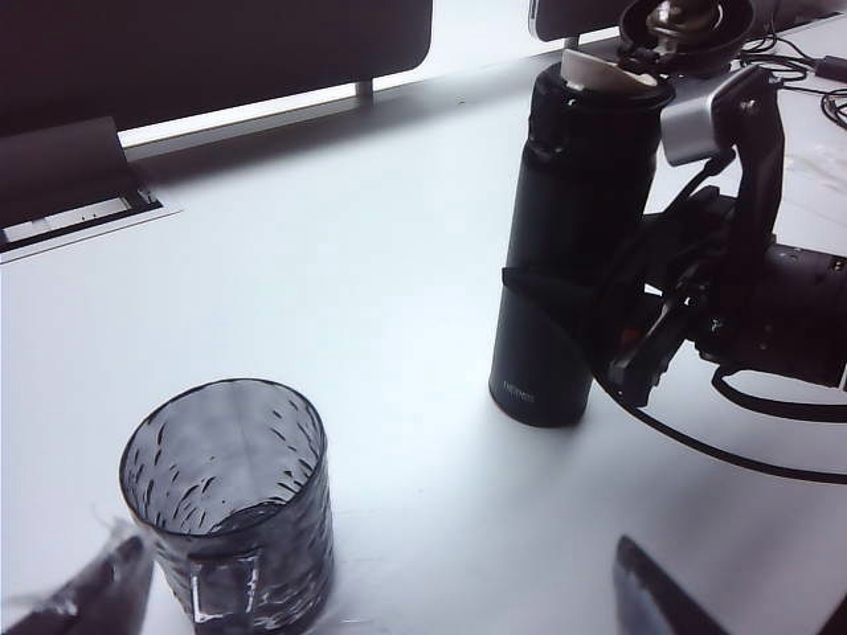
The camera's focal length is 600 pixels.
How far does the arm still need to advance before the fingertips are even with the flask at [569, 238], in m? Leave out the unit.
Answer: 0.210
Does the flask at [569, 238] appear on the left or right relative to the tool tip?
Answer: right
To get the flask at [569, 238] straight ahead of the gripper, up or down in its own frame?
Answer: down
